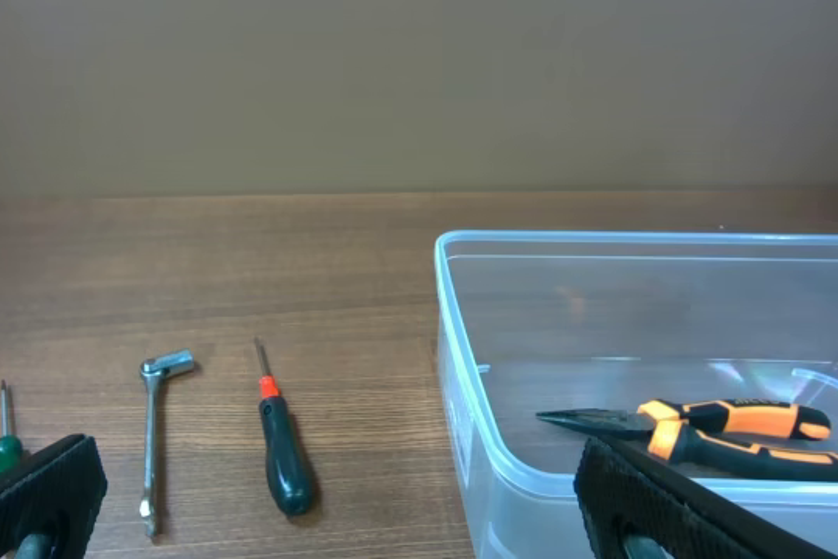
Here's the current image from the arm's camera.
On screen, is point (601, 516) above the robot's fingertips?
no
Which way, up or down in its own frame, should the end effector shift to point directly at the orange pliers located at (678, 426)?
down
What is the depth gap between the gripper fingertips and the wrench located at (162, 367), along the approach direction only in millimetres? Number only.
215
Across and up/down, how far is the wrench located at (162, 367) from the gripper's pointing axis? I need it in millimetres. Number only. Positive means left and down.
[+126, +134]
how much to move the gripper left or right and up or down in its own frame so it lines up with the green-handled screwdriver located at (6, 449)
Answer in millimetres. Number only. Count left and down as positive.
[+191, +138]
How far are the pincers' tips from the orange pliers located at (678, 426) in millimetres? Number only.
274
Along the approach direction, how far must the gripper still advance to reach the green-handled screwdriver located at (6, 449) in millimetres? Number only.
141
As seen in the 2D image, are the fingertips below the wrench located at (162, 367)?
yes
